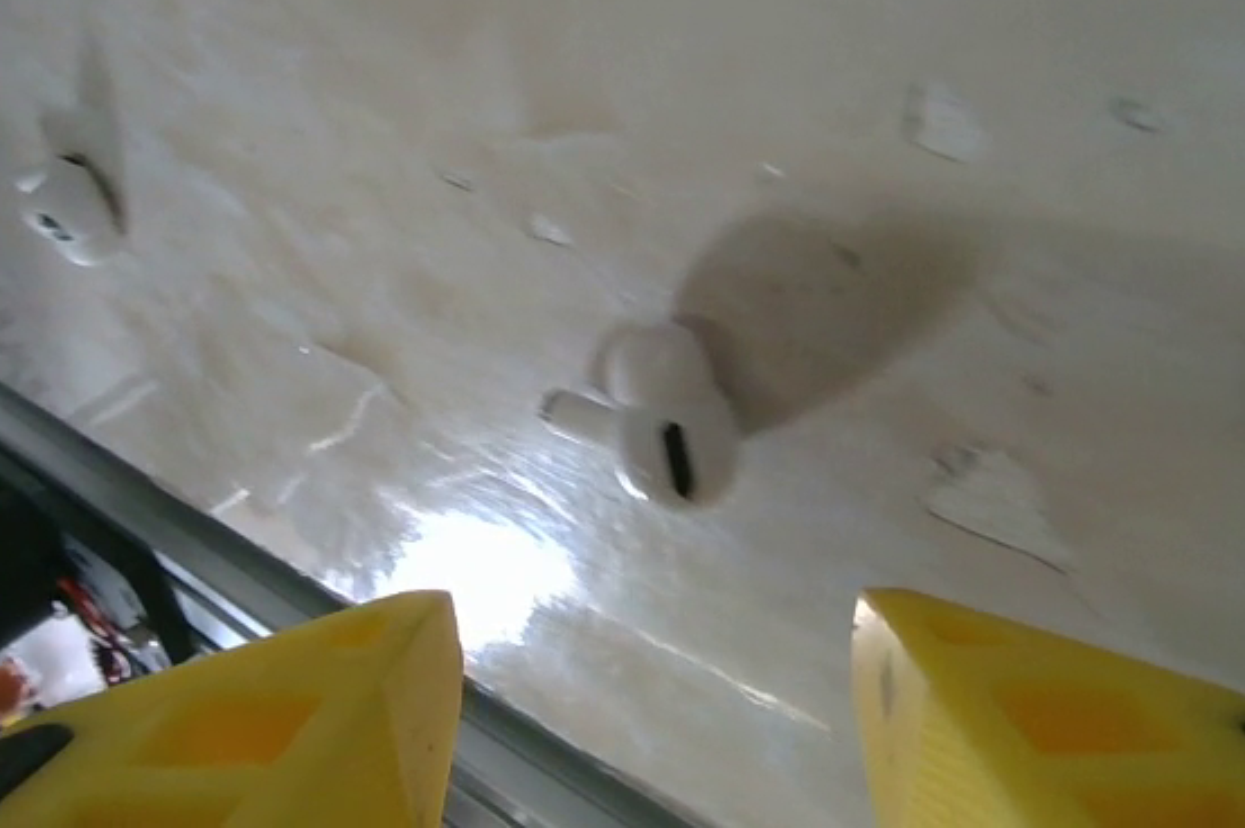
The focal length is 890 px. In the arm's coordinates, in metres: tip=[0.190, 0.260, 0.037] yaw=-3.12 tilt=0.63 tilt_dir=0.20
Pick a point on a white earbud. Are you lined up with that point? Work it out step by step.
White earbud: pixel (663, 417)
Going straight down, the gripper lands at: (781, 483)
Error right in the picture ≈ -0.013 m
Error up in the picture ≈ 0.009 m
Picture right, in the arm's axes = (cos(yaw), sin(yaw)) = (cos(-3.12), sin(-3.12)) = (-1.000, -0.022)
Picture up, in the arm's axes = (-sin(yaw), cos(yaw)) = (0.022, -1.000)
Move = error right * picture right + error up * picture up = -0.013 * (-1.000, -0.022) + 0.009 * (0.022, -1.000) = (0.013, -0.009) m
Target = tip + move = (0.190, 0.260) + (0.013, -0.009) = (0.203, 0.251) m
Distance to move = sqrt(0.013^2 + (-0.009)^2) = 0.016 m
Lined up (within 0.02 m)? 0.016 < 0.02, so yes
